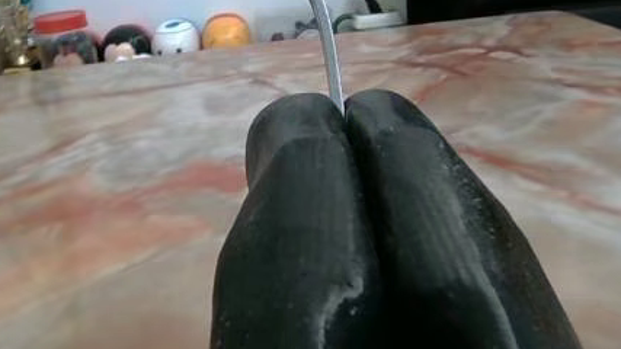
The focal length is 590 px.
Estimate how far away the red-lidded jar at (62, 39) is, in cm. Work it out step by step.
True span ~ 10.2 cm
Opposite edges: (37, 45), (92, 34)
Span in pixels = sqrt((92 - 37)**2 + (45 - 34)**2) = 56 px
Depth = focal length * true span / span in pixels = 590 * 10.2 / 56 = 107.5 cm
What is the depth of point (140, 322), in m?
0.248
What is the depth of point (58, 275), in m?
0.288
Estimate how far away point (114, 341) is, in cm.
23.9
